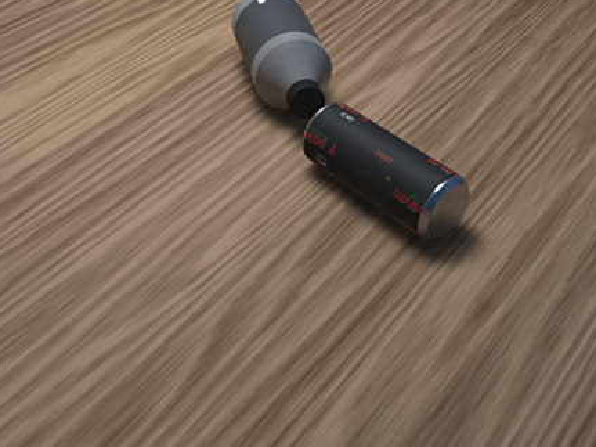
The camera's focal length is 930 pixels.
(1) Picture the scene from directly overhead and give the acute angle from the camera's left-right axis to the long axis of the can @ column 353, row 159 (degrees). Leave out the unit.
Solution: 49
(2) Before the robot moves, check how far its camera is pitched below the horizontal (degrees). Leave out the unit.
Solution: 40
